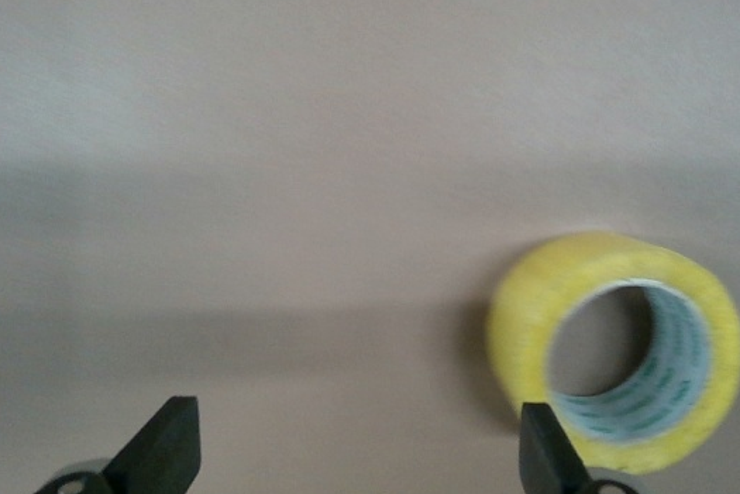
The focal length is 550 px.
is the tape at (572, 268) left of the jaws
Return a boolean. false
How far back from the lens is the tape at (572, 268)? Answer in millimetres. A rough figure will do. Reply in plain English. 238 millimeters or so.
